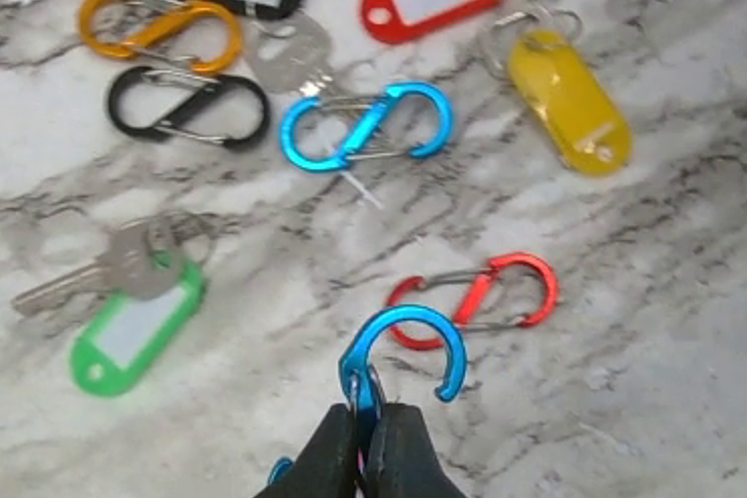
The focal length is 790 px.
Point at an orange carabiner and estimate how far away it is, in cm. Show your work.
Pixel: (176, 17)
Edges: (77, 14), (240, 44)
Span in pixels = sqrt((240 - 77)^2 + (44 - 14)^2) = 166 px
True span: about 5.2 cm
Distance = focal length * true span / span in pixels = 790 * 5.2 / 166 = 24.7 cm
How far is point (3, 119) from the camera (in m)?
0.24
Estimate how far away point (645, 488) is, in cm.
23.0
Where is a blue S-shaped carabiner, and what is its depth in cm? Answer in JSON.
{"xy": [355, 148], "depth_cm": 23.5}
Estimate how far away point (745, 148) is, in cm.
24.0
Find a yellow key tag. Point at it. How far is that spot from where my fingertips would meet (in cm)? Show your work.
Where the fingertips would meet: at (371, 423), depth: about 14.9 cm
Yellow key tag: at (552, 77), depth: about 23.6 cm
Ahead = object depth - fingertip depth = 23.6 - 14.9 = 8.7 cm
Right of the fingertips: about 5.0 cm
Down from the fingertips: about -9.2 cm
Total distance = sqrt(ahead^2 + right^2 + down^2) = sqrt(8.7^2 + 5.0^2 + (-9.2)^2) = 13.6 cm
